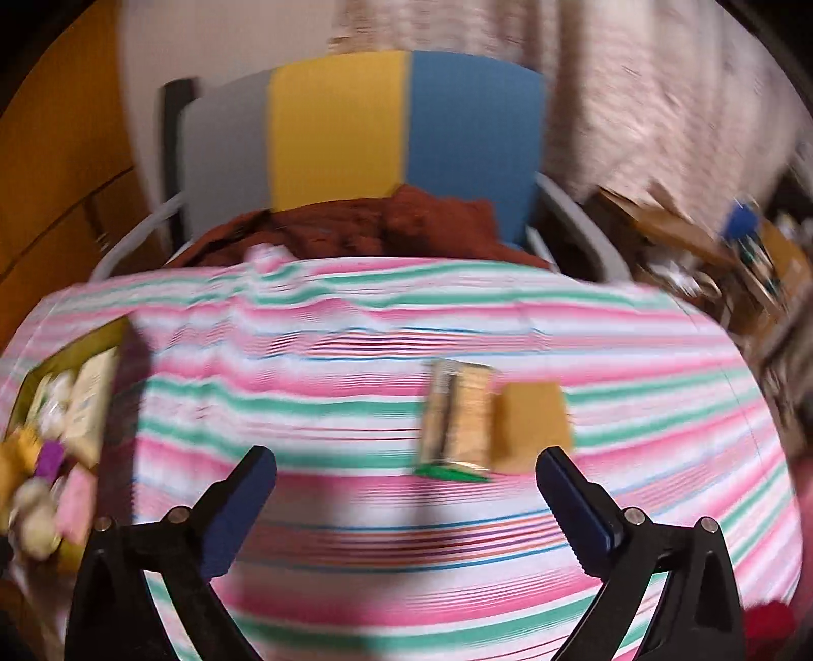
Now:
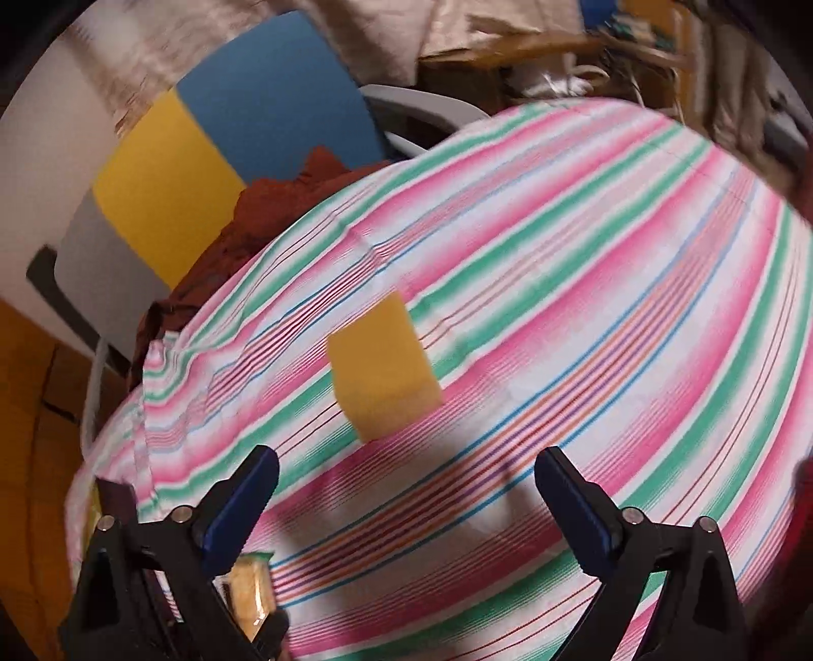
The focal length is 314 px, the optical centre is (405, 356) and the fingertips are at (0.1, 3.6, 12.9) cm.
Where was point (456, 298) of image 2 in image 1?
[579, 406]
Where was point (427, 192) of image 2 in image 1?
[583, 318]
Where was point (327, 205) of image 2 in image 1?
[506, 270]
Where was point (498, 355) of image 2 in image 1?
[592, 459]
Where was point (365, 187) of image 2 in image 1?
[539, 279]
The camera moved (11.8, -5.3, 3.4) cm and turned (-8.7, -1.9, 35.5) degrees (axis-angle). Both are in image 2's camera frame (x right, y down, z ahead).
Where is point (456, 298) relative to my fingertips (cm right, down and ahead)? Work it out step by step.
In image 1: (579, 406)
Lens distortion: too large to triangulate
Depth ≈ 20.8 cm
Right of the camera = (x - centre x) * depth / focal length = (456 - 405) * 20.8 / 314 = 3.4 cm
Down from the camera = (y - centre y) * depth / focal length = (298 - 356) * 20.8 / 314 = -3.8 cm
From the fingertips = (right, down, depth) - fingertips = (3.4, -3.8, 20.8) - (0.1, 3.6, 12.9) = (3.3, -7.4, 7.9) cm
Between the fingers? no
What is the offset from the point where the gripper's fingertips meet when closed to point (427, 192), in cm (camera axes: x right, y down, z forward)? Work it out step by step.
In image 1: (583, 318)
Lens distortion: too large to triangulate
Depth ≈ 26.2 cm
Right of the camera ≈ 2.0 cm
Down from the camera ≈ -15.1 cm
From the fingertips = (right, down, depth) - fingertips = (2.0, -15.1, 26.2) - (0.1, 3.6, 12.9) = (1.9, -18.7, 13.3) cm
Between the fingers? no
